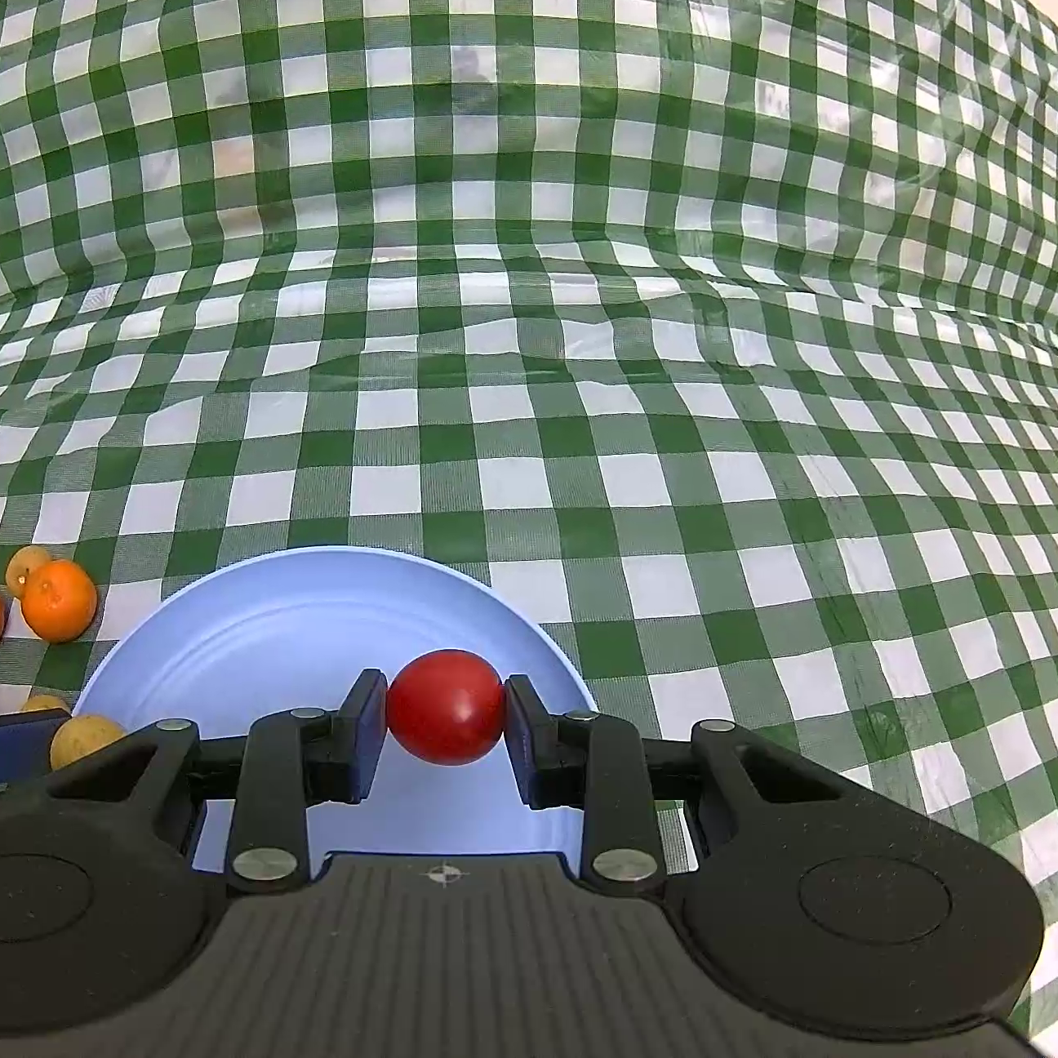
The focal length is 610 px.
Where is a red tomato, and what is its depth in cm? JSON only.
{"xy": [444, 702], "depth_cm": 13.5}
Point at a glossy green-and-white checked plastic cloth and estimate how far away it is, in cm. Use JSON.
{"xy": [689, 322], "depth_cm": 36.2}
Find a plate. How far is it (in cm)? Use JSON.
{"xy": [277, 632], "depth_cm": 23.5}
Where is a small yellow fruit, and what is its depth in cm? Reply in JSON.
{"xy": [82, 735], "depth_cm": 13.2}
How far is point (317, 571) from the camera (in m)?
0.238
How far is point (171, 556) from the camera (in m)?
0.269
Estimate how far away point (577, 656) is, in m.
0.241
